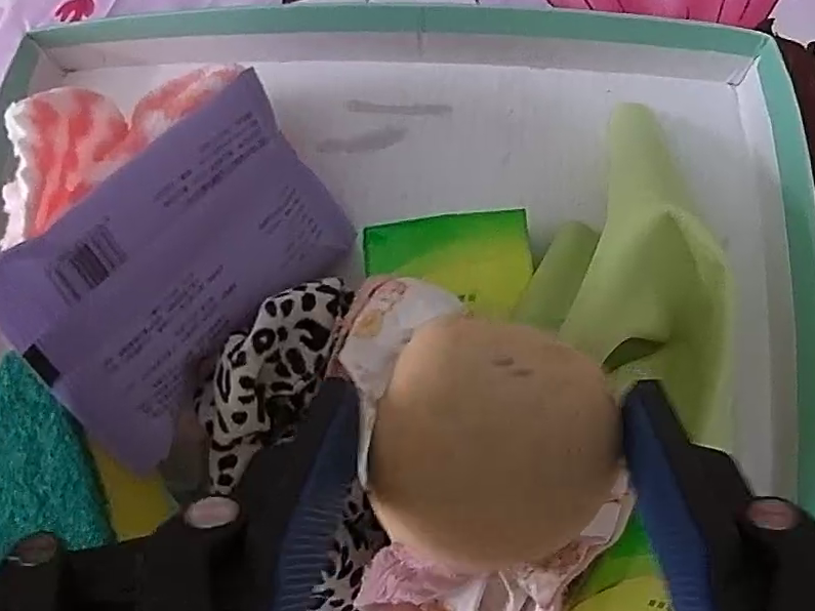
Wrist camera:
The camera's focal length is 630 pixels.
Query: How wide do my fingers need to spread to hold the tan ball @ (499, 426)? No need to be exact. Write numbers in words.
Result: Forty-five millimetres.
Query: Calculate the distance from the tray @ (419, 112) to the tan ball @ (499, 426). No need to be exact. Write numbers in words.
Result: One hundred thirty-three millimetres.
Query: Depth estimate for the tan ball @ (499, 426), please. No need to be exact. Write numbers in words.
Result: One hundred six millimetres.
